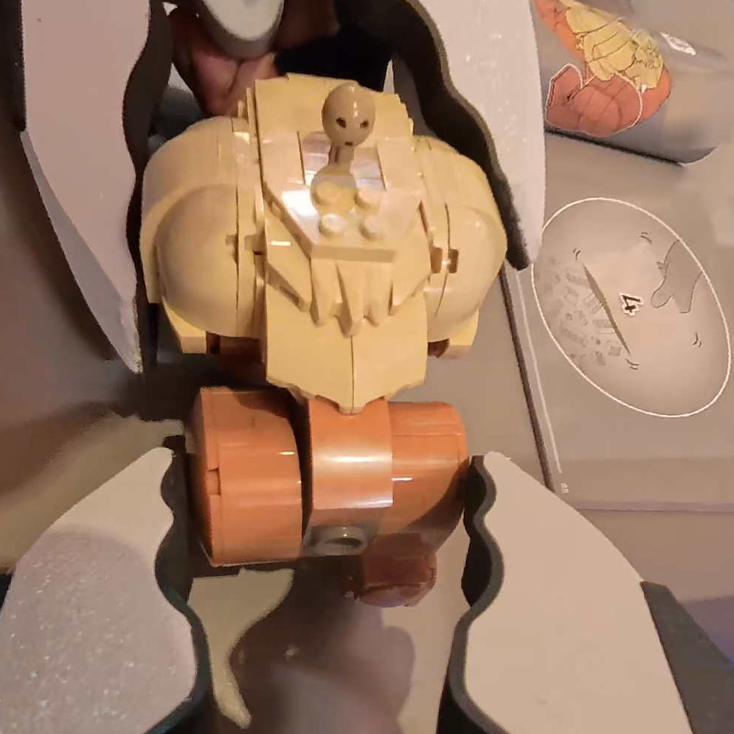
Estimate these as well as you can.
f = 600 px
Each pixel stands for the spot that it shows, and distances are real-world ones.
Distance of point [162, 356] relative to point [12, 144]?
Approximately 90 millimetres.
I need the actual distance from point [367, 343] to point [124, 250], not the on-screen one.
Approximately 62 millimetres.
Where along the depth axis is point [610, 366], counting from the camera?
Approximately 264 millimetres.
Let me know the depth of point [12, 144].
Approximately 215 millimetres.
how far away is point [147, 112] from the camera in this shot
Approximately 154 millimetres.
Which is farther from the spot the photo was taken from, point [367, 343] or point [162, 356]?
Point [162, 356].
